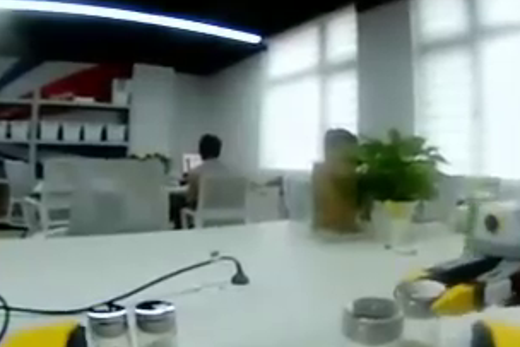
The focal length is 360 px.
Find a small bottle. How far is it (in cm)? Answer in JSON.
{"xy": [110, 334], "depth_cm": 31.0}
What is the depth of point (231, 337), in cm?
46.5
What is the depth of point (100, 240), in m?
1.006
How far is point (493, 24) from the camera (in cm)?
229.7
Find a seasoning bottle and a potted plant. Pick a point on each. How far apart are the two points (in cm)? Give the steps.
Seasoning bottle: at (372, 322), depth ≈ 26.9 cm
Potted plant: at (395, 166), depth ≈ 114.0 cm
Gap across the image ≈ 33.2 cm
Depth gap = 114.0 − 26.9 = 87.1 cm
Distance = √(gap across the image² + depth gap²) = √(33.2² + 87.1²) = 93.2 cm
